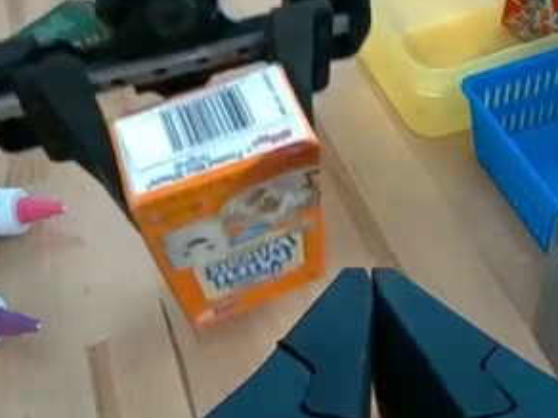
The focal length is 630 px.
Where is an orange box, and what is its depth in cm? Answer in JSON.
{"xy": [220, 149], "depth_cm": 22.4}
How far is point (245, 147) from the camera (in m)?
0.224
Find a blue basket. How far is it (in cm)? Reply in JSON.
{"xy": [551, 100], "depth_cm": 39.2}
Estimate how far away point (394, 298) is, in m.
0.091
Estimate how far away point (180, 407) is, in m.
0.310
